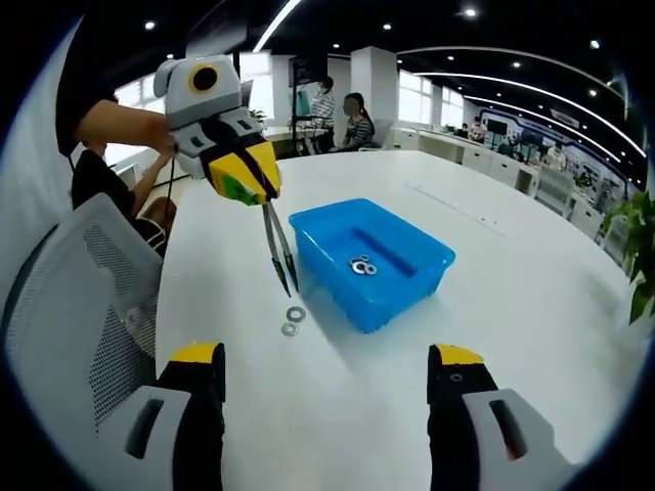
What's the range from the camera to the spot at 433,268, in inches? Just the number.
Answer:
7.2
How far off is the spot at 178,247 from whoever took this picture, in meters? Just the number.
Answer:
0.302
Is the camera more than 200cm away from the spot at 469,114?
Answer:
Yes.
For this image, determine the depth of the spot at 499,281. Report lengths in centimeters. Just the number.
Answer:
23.0
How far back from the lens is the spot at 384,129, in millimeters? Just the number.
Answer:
2214
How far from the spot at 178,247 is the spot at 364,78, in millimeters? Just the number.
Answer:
4587
